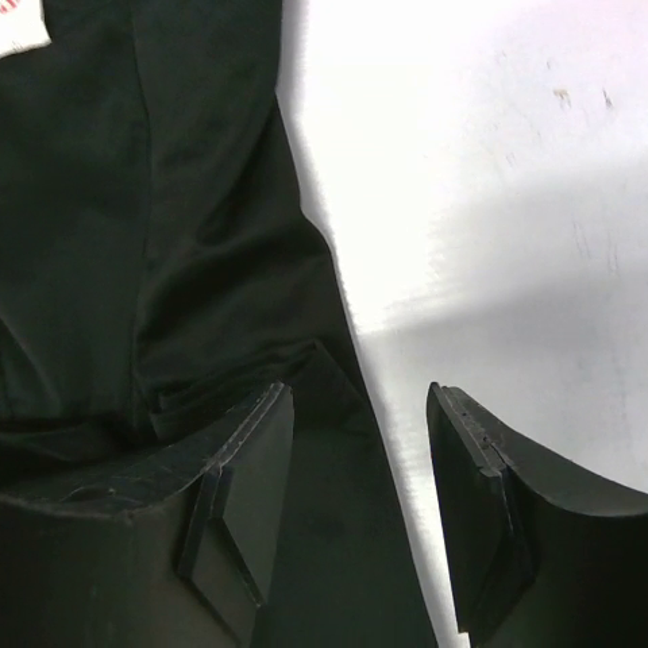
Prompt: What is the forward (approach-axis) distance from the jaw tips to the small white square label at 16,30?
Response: Approx. 6.3 inches.

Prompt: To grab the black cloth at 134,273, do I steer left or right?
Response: Left.

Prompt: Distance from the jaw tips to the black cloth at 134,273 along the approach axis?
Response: Approx. 3.1 inches.

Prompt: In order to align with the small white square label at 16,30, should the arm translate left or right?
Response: Left.

